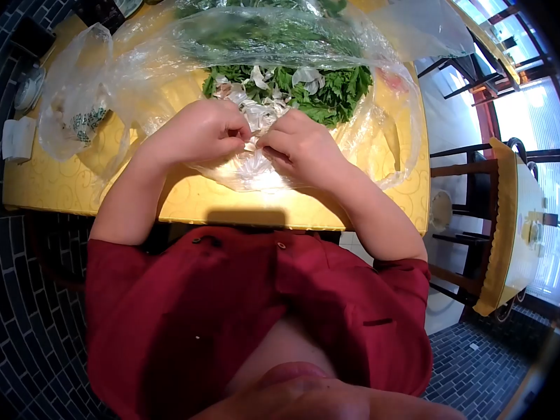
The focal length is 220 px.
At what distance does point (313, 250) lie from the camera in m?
0.281

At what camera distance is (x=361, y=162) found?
0.343 m

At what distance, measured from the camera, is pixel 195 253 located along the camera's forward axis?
0.758 ft

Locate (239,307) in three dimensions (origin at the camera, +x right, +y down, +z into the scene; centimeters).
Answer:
(-3.5, 8.7, 17.7)

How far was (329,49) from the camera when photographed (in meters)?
0.213

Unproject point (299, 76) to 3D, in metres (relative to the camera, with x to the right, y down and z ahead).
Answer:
(0.032, -0.189, 0.263)

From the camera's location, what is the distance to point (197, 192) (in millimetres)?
315

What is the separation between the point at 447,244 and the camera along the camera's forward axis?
125.5 cm

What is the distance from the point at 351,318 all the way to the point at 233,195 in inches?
9.40

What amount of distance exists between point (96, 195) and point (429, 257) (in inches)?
67.98

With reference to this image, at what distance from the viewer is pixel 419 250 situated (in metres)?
0.294

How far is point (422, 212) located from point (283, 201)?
0.287m

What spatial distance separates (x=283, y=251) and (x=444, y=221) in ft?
3.908

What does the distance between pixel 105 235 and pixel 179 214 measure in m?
0.125

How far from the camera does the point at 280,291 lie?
8.37 inches

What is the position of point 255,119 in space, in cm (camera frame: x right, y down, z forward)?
(-3.2, -12.8, 28.5)

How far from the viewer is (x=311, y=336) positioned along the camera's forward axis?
17.8 cm

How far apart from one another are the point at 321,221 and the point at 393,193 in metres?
0.157
